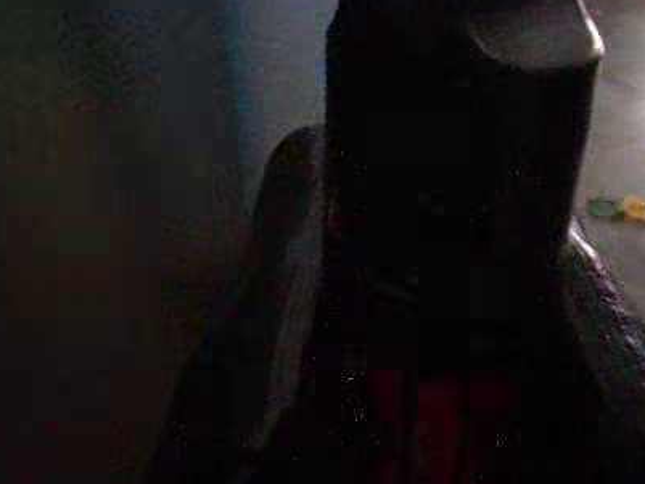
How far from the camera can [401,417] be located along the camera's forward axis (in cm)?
7.4

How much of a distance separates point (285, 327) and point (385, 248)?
1.3 centimetres

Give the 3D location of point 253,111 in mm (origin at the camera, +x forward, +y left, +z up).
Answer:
(850, 89, 171)

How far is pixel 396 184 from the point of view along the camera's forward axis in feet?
0.199

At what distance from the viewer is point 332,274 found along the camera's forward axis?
7.1 centimetres

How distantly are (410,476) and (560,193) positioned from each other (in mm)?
39

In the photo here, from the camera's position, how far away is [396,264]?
2.56 inches

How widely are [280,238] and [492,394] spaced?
2.9 cm

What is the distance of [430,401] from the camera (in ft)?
0.237

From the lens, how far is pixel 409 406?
0.073 meters

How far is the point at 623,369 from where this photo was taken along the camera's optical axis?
0.061 m

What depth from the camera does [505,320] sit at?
66 mm

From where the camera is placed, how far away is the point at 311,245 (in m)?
0.076

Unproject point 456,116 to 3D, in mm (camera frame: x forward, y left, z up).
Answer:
(56, -12, 11)

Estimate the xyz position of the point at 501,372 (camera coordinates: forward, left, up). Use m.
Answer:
(0.070, -0.019, -0.014)

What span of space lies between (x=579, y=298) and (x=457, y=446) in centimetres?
2.2
